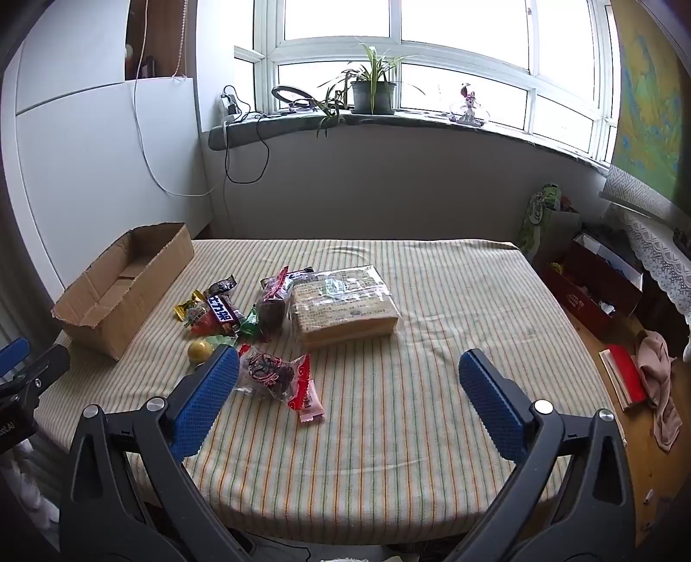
| true distance the surface at <523, 382> to the surface at <505, 149> | 73.6 centimetres |
| true distance the table @ <388, 454> to the surface at <369, 106> | 78.0 centimetres |
| true distance the surface at <312, 403> to the surface at <460, 251> | 33.8 centimetres |
| true distance the surface at <438, 256> to the surface at <419, 399> | 25.3 centimetres |
| farthest of the surface at <419, 399> and the table @ <388, 454> | the surface at <419, 399> |
| the surface at <438, 256> range from camera | 41.2 centimetres |
| farther from camera (the surface at <369, 106> vs the surface at <312, 403>) | the surface at <369, 106> |
| the surface at <460, 251> depth | 41.9 centimetres |
